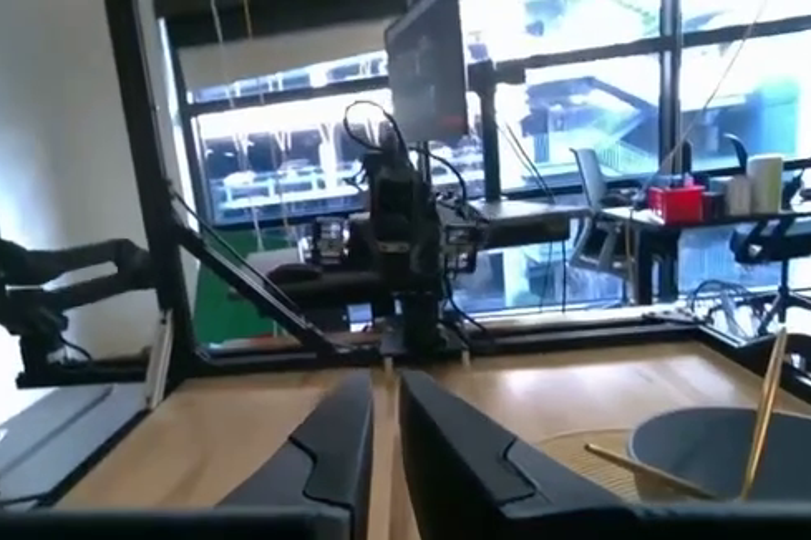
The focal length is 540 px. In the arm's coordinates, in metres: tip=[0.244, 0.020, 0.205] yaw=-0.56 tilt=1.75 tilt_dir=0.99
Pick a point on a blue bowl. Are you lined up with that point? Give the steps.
Blue bowl: at (745, 448)
Where the gripper would land if lowered vertically: below the image
Gap right in the image: about 0.253 m
Gap up in the image: about 0.246 m
Image right, in the arm's axes = (cos(yaw), sin(yaw)) = (cos(-0.56), sin(-0.56)) = (0.847, -0.531)
Image up, in the arm's axes = (-sin(yaw), cos(yaw)) = (0.531, 0.847)
Move = gap right * image right + gap up * image up = 0.253 * (0.847, -0.531) + 0.246 * (0.531, 0.847) = (0.345, 0.074) m
Goal = tip + move = (0.244, 0.020) + (0.345, 0.074) = (0.589, 0.094) m
Distance to move = sqrt(0.345^2 + 0.074^2) = 0.353 m
Lined up (within 0.02 m)? 0.353 >= 0.02, so no
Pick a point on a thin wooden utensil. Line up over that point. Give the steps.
Thin wooden utensil: at (760, 413)
Where the gripper would land if lowered vertically: below the image
Gap right in the image: about 0.268 m
Gap up in the image: about 0.252 m
Image right, in the arm's axes = (cos(yaw), sin(yaw)) = (cos(-0.56), sin(-0.56)) = (0.847, -0.531)
Image up, in the arm's axes = (-sin(yaw), cos(yaw)) = (0.531, 0.847)
Move = gap right * image right + gap up * image up = 0.268 * (0.847, -0.531) + 0.252 * (0.531, 0.847) = (0.361, 0.071) m
Goal = tip + move = (0.244, 0.020) + (0.361, 0.071) = (0.605, 0.091) m
Distance to move = sqrt(0.361^2 + 0.071^2) = 0.368 m
Lined up already (within 0.02 m)? 0.368 >= 0.02, so no
